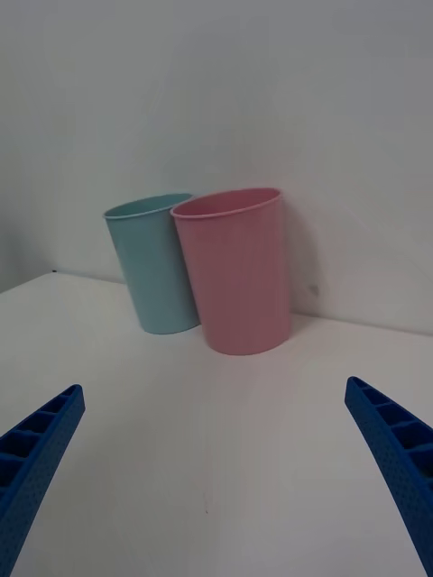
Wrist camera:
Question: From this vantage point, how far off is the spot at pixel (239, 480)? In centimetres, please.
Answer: 35.3 cm

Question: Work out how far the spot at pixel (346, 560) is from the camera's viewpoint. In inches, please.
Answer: 10.8 in

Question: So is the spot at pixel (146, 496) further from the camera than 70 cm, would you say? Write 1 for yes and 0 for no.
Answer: 0

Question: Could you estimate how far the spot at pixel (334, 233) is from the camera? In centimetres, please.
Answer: 53.2 cm

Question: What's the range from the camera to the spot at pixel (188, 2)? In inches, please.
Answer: 20.2 in

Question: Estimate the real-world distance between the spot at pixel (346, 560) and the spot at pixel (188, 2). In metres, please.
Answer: 0.691 m

